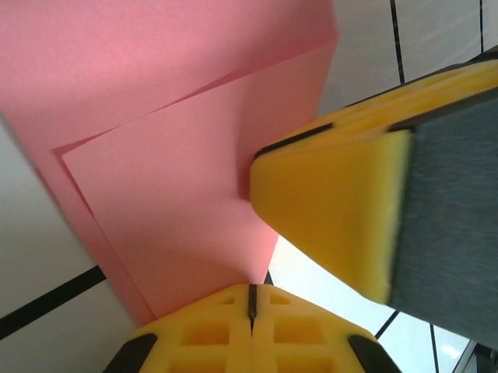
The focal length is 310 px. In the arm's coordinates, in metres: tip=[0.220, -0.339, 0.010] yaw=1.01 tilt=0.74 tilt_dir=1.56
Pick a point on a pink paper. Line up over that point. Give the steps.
Pink paper: at (170, 170)
Spot straight below the gripper: (245, 296)
Error right in the image ≈ -0.024 m
Error up in the image ≈ 0.040 m
Image right, in the arm's axes = (cos(yaw), sin(yaw)) = (cos(1.01), sin(1.01)) = (0.532, 0.847)
Image up, in the arm's axes = (-sin(yaw), cos(yaw)) = (-0.847, 0.532)
Move = error right × image right + error up × image up = -0.024 × (0.532, 0.847) + 0.040 × (-0.847, 0.532) = (-0.047, 0.001) m
New position = tip + move = (0.220, -0.339) + (-0.047, 0.001) = (0.173, -0.338) m
Length of the move = √((-0.047)² + 0.001²) = 0.047 m
Lined up before moving (within 0.02 m)? 0.047 ≥ 0.02, so no
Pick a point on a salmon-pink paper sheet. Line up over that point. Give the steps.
Salmon-pink paper sheet: at (92, 67)
Spot straight below the gripper: (245, 296)
Error right in the image ≈ -0.041 m
Error up in the image ≈ 0.063 m
Image right, in the arm's axes = (cos(yaw), sin(yaw)) = (cos(1.01), sin(1.01)) = (0.532, 0.847)
Image up, in the arm's axes = (-sin(yaw), cos(yaw)) = (-0.847, 0.532)
Move = error right × image right + error up × image up = -0.041 × (0.532, 0.847) + 0.063 × (-0.847, 0.532) = (-0.075, -0.001) m
New position = tip + move = (0.220, -0.339) + (-0.075, -0.001) = (0.145, -0.340) m
Length of the move = √((-0.075)² + (-0.001)²) = 0.075 m
Lined up before moving (within 0.02 m)? 0.075 ≥ 0.02, so no
